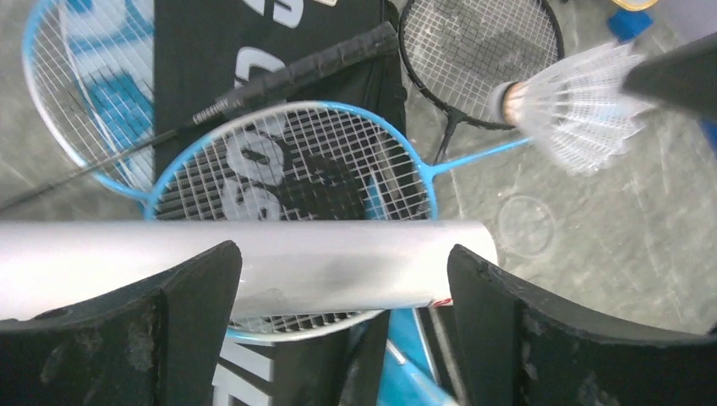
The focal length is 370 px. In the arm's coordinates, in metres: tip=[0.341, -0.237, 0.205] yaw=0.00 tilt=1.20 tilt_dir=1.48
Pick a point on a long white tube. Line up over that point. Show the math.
Long white tube: pixel (325, 266)
Where the gripper would land: (318, 272)
Gap right in the picture ~ 0.004 m
Gap up in the picture ~ 0.004 m
Picture right, in the arm's axes = (cos(yaw), sin(yaw)) = (cos(0.00), sin(0.00)) = (1.000, 0.000)
Picture up, in the arm's axes = (-sin(yaw), cos(yaw)) = (0.000, 1.000)
Move = gap right * picture right + gap up * picture up = 0.004 * (1.000, 0.000) + 0.004 * (0.000, 1.000) = (0.004, 0.004) m
Target = tip + move = (0.341, -0.237) + (0.004, 0.004) = (0.345, -0.233) m
Distance to move = sqrt(0.004**2 + 0.004**2) = 0.006 m
Lined up before the move (within 0.02 m)? 0.006 < 0.02, so yes
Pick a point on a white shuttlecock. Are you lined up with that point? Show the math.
White shuttlecock: pixel (568, 109)
Where the gripper would land: (318, 272)
Gap right in the picture ~ 0.113 m
Gap up in the picture ~ 0.075 m
Picture right, in the arm's axes = (cos(yaw), sin(yaw)) = (cos(0.00), sin(0.00)) = (1.000, 0.000)
Picture up, in the arm's axes = (-sin(yaw), cos(yaw)) = (0.000, 1.000)
Move = gap right * picture right + gap up * picture up = 0.113 * (1.000, 0.000) + 0.075 * (0.000, 1.000) = (0.113, 0.075) m
Target = tip + move = (0.341, -0.237) + (0.113, 0.075) = (0.454, -0.162) m
Distance to move = sqrt(0.113**2 + 0.075**2) = 0.136 m
Lined up (within 0.02 m)? 0.136 >= 0.02, so no
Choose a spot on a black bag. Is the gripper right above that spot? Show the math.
Black bag: pixel (207, 29)
Where the gripper would land: (318, 272)
Gap right in the picture ~ -0.106 m
Gap up in the picture ~ 0.228 m
Picture right, in the arm's axes = (cos(yaw), sin(yaw)) = (cos(0.00), sin(0.00)) = (1.000, 0.000)
Picture up, in the arm's axes = (-sin(yaw), cos(yaw)) = (0.000, 1.000)
Move = gap right * picture right + gap up * picture up = -0.106 * (1.000, 0.000) + 0.228 * (0.000, 1.000) = (-0.106, 0.228) m
Target = tip + move = (0.341, -0.237) + (-0.106, 0.228) = (0.235, -0.009) m
Distance to move = sqrt((-0.106)**2 + 0.228**2) = 0.251 m
Lined up (within 0.02 m)? 0.251 >= 0.02, so no
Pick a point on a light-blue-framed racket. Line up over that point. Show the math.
Light-blue-framed racket: pixel (88, 40)
Where the gripper would land: (318, 272)
Gap right in the picture ~ -0.206 m
Gap up in the picture ~ 0.206 m
Picture right, in the arm's axes = (cos(yaw), sin(yaw)) = (cos(0.00), sin(0.00)) = (1.000, 0.000)
Picture up, in the arm's axes = (-sin(yaw), cos(yaw)) = (0.000, 1.000)
Move = gap right * picture right + gap up * picture up = -0.206 * (1.000, 0.000) + 0.206 * (0.000, 1.000) = (-0.206, 0.206) m
Target = tip + move = (0.341, -0.237) + (-0.206, 0.206) = (0.135, -0.031) m
Distance to move = sqrt((-0.206)**2 + 0.206**2) = 0.291 m
Lined up before the move (within 0.02 m)? 0.291 >= 0.02, so no
